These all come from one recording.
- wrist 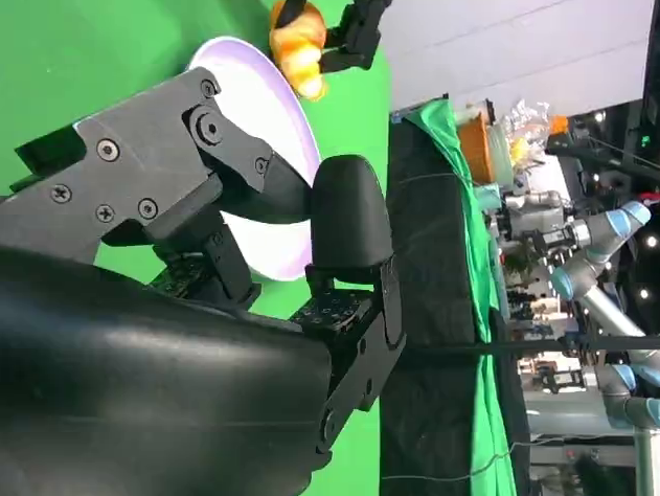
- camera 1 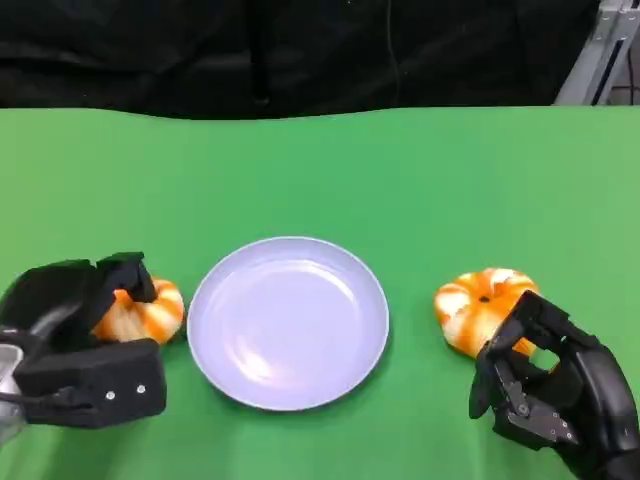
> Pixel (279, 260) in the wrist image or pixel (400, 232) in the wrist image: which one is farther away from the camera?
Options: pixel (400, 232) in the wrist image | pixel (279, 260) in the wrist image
pixel (400, 232) in the wrist image
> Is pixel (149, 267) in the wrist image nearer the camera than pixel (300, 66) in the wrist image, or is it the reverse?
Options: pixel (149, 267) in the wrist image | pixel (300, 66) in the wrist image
pixel (149, 267) in the wrist image
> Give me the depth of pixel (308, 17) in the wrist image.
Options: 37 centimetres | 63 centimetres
37 centimetres
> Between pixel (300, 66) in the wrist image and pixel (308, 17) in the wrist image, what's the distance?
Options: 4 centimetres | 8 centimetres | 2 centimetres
4 centimetres
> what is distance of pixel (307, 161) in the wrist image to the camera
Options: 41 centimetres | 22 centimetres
41 centimetres
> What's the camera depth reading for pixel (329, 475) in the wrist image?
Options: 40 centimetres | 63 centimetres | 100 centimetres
40 centimetres
